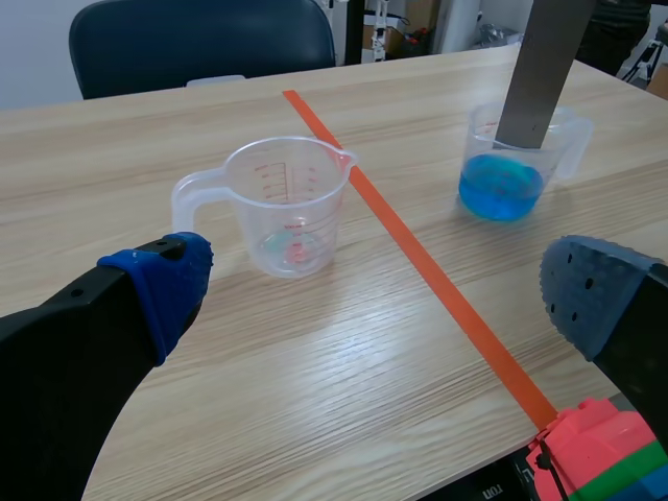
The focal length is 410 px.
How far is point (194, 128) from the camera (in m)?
0.507
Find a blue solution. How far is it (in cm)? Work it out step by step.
Pixel: (499, 187)
Edge pixels: (460, 178), (538, 198)
Apparent span = sqrt((538 - 460)^2 + (198 - 178)^2) = 81 px
Physical span ≈ 7.2 cm
Distance = focal length * physical span / apparent span = 410 * 7.2 / 81 = 36.4 cm
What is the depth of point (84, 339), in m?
0.071
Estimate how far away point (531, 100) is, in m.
0.337
